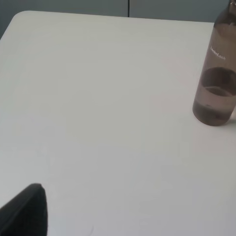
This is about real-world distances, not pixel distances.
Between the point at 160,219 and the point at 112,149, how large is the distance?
0.382 feet

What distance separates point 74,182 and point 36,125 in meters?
0.112

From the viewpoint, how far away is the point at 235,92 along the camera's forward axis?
40.6 centimetres

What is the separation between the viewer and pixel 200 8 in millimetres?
733

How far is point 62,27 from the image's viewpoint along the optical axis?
0.606 metres

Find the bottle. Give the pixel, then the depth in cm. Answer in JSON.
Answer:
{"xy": [227, 64], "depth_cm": 36.9}

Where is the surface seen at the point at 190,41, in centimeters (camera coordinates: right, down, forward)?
(14.4, -15.3, 59.3)

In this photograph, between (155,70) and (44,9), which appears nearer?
(155,70)

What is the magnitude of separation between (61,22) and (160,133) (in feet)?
1.071

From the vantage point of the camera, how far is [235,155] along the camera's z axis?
1.395 feet

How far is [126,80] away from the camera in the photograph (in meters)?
0.517

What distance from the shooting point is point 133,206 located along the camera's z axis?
1.224 ft

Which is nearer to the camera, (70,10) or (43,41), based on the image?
(43,41)

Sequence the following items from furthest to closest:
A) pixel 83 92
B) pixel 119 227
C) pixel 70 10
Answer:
1. pixel 70 10
2. pixel 83 92
3. pixel 119 227

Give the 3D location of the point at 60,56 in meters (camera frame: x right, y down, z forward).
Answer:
(-0.104, -0.112, 0.549)

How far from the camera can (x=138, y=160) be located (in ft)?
1.362

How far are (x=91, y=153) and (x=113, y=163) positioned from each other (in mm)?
35

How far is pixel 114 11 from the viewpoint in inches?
29.80
